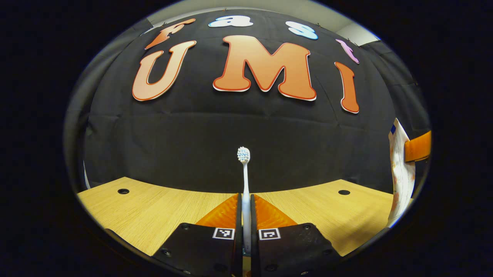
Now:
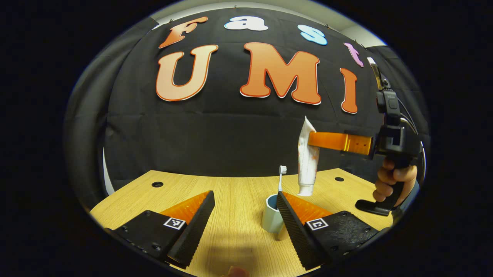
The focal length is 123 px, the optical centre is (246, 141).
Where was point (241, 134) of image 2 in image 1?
[213, 138]
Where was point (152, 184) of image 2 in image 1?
[118, 191]
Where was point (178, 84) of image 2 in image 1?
[151, 82]
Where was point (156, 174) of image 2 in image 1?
[127, 181]
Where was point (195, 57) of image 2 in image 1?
[172, 54]
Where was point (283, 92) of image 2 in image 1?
[267, 85]
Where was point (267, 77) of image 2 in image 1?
[247, 68]
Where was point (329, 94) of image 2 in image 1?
[325, 90]
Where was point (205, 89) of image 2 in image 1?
[175, 85]
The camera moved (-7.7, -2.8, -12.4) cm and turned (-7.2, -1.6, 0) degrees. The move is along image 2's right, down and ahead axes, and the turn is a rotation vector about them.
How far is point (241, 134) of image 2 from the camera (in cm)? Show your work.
Match in image 1: (213, 138)
Lens distortion: small
With the camera's turn undone = (213, 138) rotated by (7.2, 1.6, 0) degrees = (216, 122)
Parallax in x = 216 - 241 = -25 px
Pixels from centre = 216 - 246 = -30 px
Depth = (focal length * move right - pixels from centre * move ahead) / parallax = (123 * (-7.7) - (-30) * (-12.4)) / (-25) = (-947.1 - 372) / (-25) = -1319.1 / (-25) = 52.8 cm
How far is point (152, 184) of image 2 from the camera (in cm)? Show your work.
Match in image 1: (118, 191)
Lens distortion: too large to triangulate
Depth ≈ 41.6 cm
